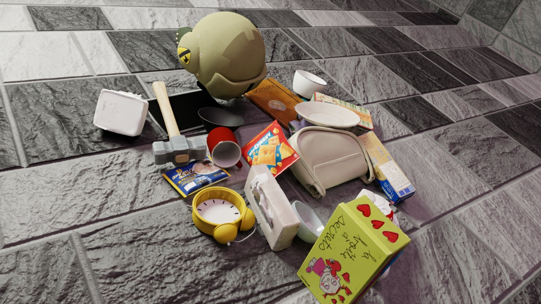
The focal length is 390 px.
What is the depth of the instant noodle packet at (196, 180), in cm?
90.6
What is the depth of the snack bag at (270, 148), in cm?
97.3
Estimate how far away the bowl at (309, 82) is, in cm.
130.9
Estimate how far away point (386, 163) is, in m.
1.032
